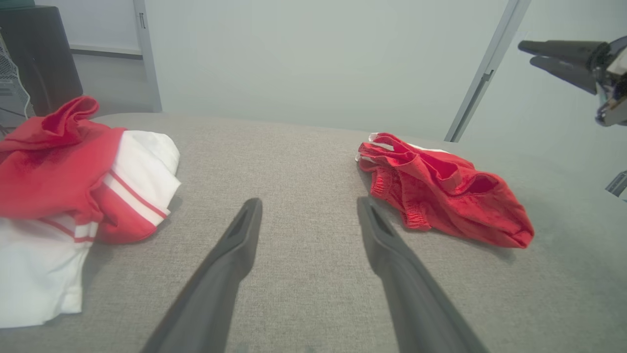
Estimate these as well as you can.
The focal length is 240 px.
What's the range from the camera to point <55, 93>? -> 107.3 cm.
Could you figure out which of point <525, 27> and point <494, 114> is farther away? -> Point <494, 114>.
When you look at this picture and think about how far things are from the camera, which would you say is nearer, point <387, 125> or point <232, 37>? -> Point <232, 37>.
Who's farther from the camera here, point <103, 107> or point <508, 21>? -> Point <103, 107>.
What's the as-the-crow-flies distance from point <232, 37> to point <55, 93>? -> 110.6 cm.
